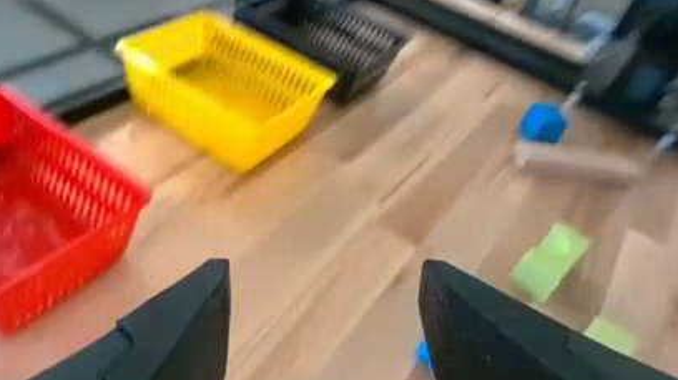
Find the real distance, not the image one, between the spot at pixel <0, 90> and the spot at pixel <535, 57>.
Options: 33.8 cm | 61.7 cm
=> 61.7 cm
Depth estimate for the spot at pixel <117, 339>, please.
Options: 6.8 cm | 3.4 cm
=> 6.8 cm
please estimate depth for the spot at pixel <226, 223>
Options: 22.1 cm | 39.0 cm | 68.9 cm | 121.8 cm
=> 39.0 cm
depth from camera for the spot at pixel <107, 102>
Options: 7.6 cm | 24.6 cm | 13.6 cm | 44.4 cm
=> 44.4 cm
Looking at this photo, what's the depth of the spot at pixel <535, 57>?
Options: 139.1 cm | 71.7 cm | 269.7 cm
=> 71.7 cm
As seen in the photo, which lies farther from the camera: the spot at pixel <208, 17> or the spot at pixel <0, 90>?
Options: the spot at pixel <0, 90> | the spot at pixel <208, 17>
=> the spot at pixel <208, 17>
